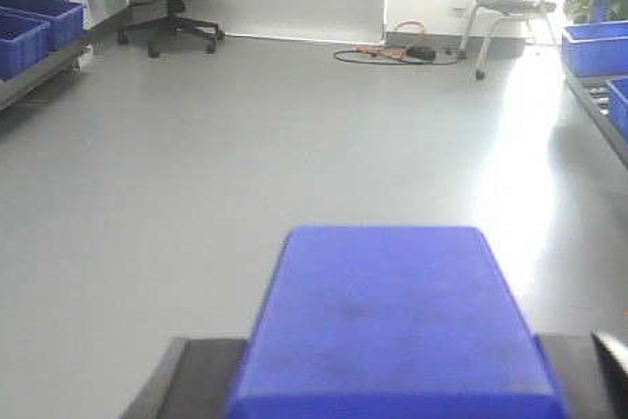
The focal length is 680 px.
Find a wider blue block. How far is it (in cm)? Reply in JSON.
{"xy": [395, 404], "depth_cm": 8.1}
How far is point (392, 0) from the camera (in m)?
4.235
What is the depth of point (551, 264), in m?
2.075
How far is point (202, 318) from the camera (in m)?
1.768
